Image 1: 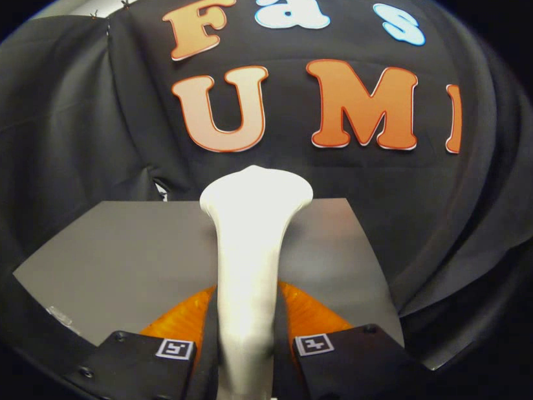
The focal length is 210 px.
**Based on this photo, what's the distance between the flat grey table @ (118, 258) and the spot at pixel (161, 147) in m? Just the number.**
0.723

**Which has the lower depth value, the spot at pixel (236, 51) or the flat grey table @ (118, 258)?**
flat grey table @ (118, 258)

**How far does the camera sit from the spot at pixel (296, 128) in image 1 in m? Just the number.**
0.608

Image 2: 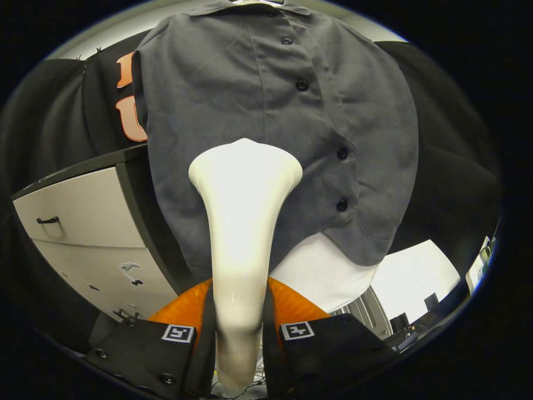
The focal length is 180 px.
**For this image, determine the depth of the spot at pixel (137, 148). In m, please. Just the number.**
0.188

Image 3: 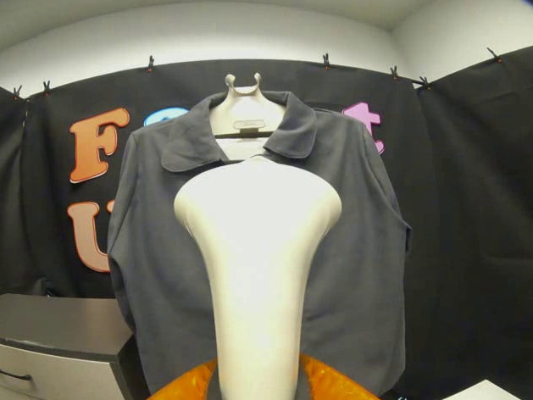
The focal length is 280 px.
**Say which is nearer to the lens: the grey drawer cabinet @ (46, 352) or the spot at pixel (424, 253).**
grey drawer cabinet @ (46, 352)

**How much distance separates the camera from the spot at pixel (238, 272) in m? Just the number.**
0.115

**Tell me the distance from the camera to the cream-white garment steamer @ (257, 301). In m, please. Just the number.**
0.108

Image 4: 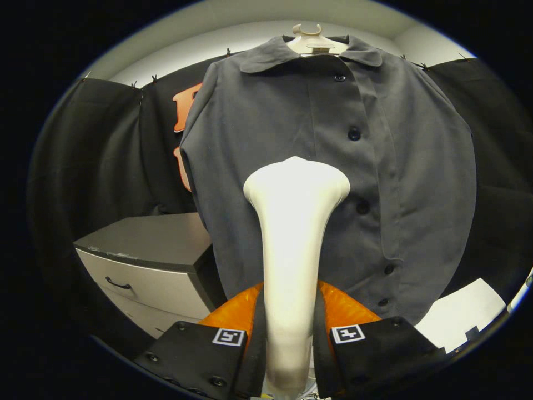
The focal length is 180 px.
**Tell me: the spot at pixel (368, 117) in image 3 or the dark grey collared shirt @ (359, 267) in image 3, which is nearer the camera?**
dark grey collared shirt @ (359, 267) in image 3

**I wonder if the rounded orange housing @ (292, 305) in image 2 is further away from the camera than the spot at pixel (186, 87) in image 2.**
No

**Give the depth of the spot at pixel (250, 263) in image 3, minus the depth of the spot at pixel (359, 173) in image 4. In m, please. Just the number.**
-0.076

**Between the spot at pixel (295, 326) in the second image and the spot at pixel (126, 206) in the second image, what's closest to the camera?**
spot at pixel (295, 326) in the second image

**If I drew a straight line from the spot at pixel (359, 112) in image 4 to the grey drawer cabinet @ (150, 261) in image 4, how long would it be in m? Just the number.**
0.392

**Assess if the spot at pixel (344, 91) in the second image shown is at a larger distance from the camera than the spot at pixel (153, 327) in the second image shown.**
Yes

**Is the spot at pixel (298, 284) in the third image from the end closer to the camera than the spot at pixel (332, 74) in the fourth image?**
No

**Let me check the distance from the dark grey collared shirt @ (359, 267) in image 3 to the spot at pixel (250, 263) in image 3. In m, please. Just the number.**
0.321

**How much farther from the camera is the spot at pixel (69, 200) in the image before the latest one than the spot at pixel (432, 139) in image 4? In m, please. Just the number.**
0.850

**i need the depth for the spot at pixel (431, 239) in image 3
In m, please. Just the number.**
1.084

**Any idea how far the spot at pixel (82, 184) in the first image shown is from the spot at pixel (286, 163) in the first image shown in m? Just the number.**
0.737

